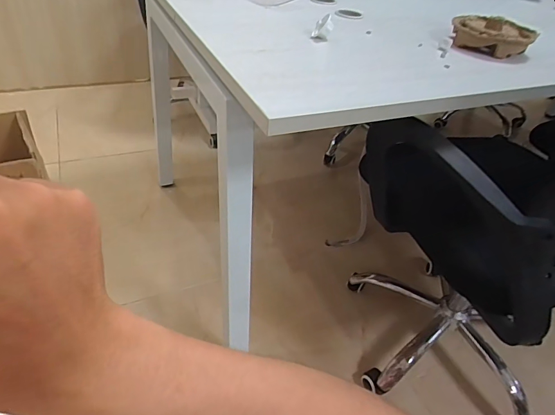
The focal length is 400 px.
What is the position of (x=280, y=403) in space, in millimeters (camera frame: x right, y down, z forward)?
(1, 110, 225)

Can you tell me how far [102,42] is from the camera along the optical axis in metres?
1.928

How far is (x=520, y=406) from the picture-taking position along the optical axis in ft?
2.964

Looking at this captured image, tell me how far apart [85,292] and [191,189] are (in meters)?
1.423

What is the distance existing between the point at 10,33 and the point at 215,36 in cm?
162.0

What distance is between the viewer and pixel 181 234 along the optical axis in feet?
4.800

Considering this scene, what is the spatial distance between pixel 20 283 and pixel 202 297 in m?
1.026

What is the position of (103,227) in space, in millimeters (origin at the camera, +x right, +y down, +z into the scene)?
(-558, 63, 1282)

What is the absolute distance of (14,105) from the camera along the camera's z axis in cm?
188.3

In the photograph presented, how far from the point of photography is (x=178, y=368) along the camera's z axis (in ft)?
0.659

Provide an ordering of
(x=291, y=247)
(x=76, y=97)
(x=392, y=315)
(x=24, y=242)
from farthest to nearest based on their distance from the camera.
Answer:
(x=76, y=97)
(x=291, y=247)
(x=392, y=315)
(x=24, y=242)

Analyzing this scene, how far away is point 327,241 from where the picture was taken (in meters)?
1.380

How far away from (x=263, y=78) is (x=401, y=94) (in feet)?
0.665

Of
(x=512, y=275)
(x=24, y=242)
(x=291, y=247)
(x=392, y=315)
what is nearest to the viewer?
(x=24, y=242)

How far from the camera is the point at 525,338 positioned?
2.145 feet

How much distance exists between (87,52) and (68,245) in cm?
211.1

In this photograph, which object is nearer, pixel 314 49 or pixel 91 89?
pixel 314 49

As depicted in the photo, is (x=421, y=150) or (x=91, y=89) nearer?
(x=421, y=150)

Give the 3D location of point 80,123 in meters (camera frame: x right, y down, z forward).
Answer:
(-0.902, -0.386, 1.821)

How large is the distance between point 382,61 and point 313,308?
73.4 centimetres

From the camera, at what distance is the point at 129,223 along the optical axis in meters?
1.352

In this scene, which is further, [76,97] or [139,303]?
[76,97]

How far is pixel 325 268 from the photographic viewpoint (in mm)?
1248
